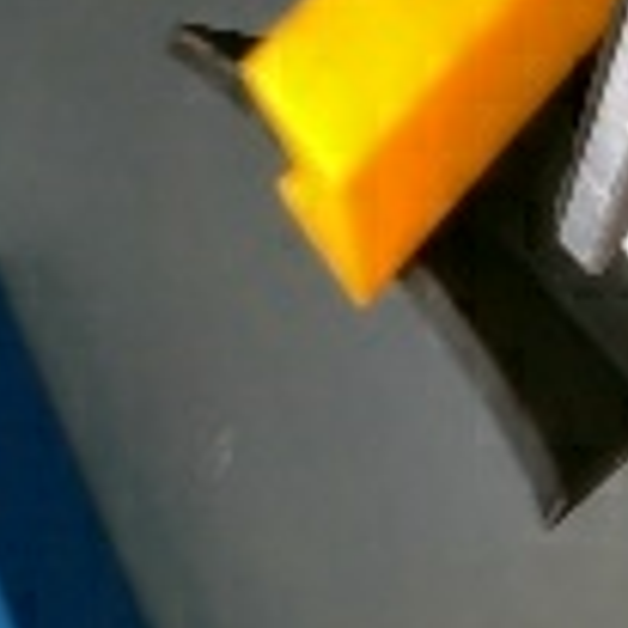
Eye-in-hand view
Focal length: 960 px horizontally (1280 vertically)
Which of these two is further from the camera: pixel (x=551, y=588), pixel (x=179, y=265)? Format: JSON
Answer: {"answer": "pixel (x=179, y=265)"}
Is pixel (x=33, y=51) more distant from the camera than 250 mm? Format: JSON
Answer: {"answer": true}
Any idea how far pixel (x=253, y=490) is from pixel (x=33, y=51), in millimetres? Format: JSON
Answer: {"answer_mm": 156}
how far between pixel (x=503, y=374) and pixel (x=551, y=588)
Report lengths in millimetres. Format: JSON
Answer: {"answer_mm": 82}
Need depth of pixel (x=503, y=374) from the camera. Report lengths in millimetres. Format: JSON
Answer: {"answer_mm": 199}
